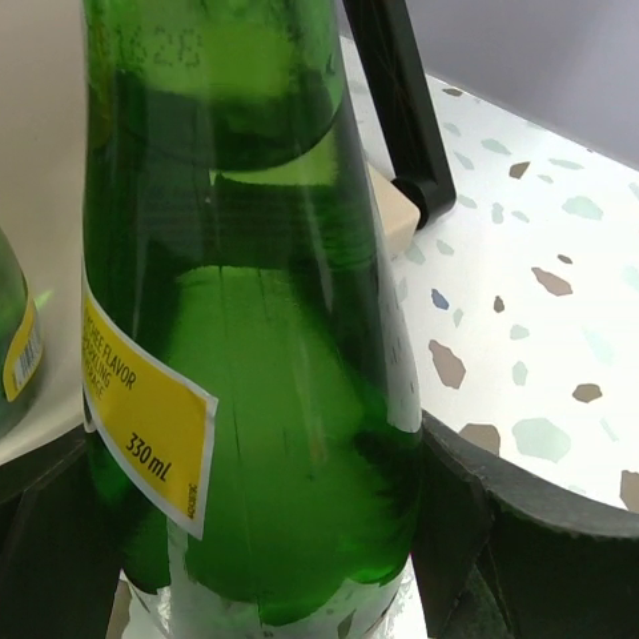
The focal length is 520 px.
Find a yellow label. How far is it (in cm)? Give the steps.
Position in the image: (27, 345)
Edges: (8, 399), (37, 319)
Span in the image = sqrt((37 - 8)^2 + (399 - 319)^2) = 85 px
Physical span: about 2.4 cm
Depth = focal length * physical span / span in the image = 520 * 2.4 / 85 = 14.7 cm
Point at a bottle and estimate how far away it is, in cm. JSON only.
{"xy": [252, 402], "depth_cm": 7.4}
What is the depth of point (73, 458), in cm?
9.9
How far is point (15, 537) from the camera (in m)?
0.077
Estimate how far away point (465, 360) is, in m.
0.219
